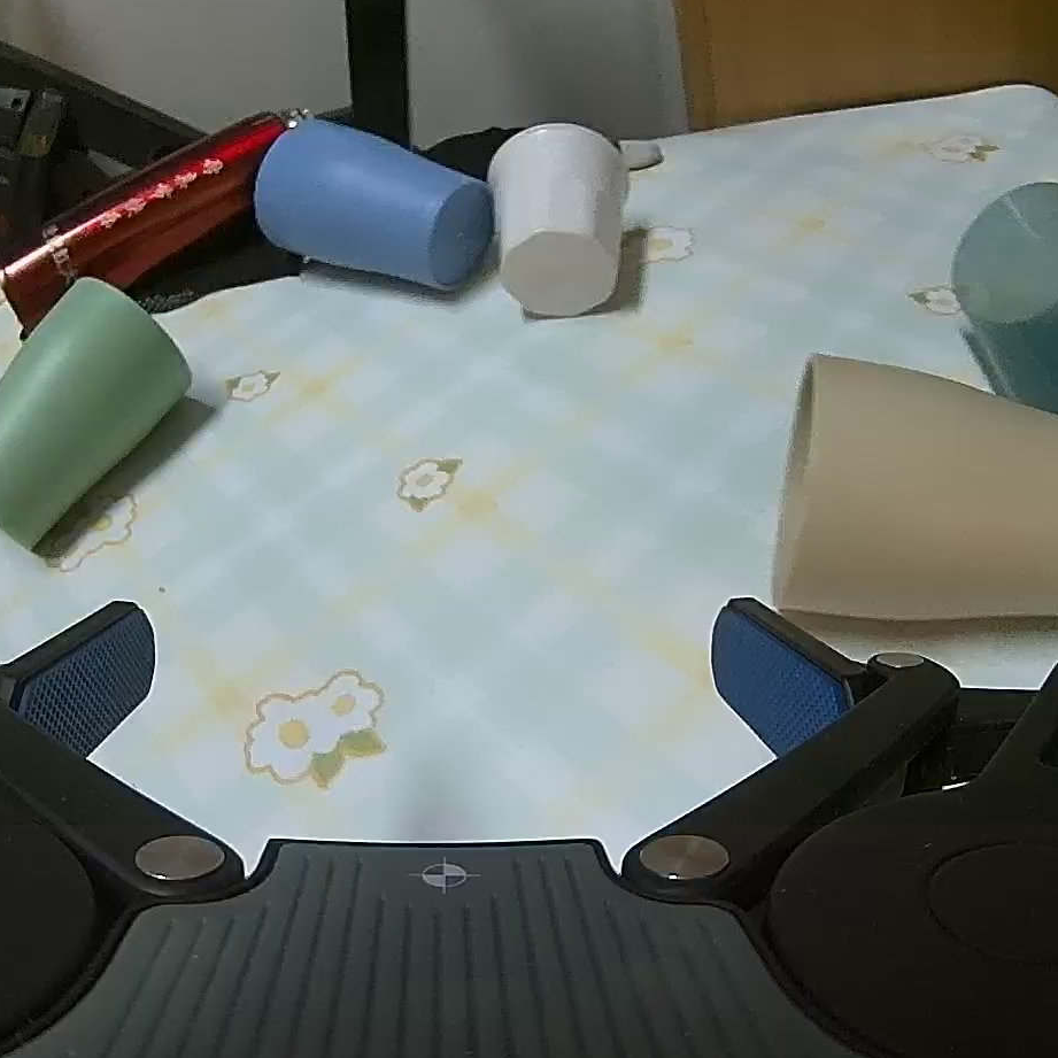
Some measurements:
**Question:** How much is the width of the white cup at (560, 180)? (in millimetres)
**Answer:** 52 millimetres

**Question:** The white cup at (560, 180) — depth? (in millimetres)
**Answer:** 346 millimetres

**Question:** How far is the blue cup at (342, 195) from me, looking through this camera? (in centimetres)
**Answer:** 38.7 centimetres

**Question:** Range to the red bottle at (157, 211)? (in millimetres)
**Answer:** 436 millimetres

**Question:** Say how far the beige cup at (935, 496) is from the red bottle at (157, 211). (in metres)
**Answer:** 0.390 metres

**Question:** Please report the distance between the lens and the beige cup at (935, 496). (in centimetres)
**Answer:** 18.4 centimetres

